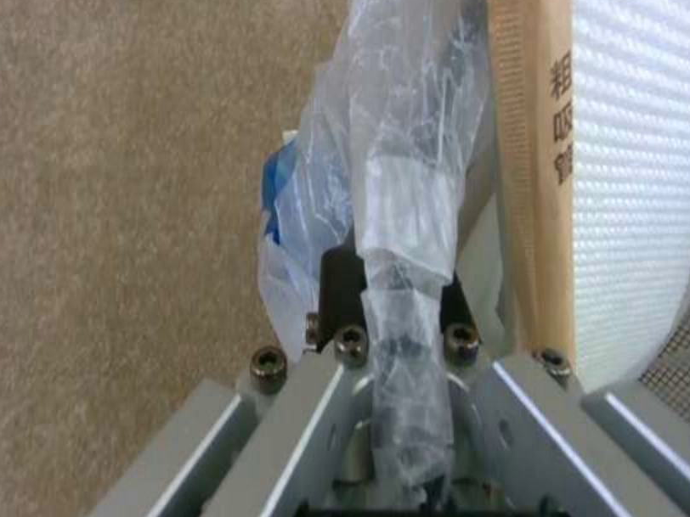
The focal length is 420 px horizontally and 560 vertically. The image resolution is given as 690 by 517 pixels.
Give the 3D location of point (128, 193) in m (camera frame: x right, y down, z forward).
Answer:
(-0.189, -0.042, 0.357)

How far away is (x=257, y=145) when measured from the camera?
0.399 m

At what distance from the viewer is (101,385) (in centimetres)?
32.1

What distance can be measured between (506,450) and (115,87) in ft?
1.333

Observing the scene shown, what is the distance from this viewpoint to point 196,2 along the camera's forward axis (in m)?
0.416

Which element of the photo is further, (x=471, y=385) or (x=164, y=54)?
(x=164, y=54)

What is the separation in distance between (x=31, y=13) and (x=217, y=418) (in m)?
0.439

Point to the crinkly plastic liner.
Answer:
(404, 146)

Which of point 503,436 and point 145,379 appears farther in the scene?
point 145,379

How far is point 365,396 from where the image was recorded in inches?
3.83

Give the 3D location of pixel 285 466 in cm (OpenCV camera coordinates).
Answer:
(-1.0, 2.6, 7.0)

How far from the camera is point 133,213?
1.165 feet

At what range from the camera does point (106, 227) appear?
0.347 metres

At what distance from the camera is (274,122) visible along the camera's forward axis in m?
0.410

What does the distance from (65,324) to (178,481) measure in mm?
321

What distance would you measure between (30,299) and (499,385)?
363 mm

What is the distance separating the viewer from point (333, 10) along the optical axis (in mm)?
458
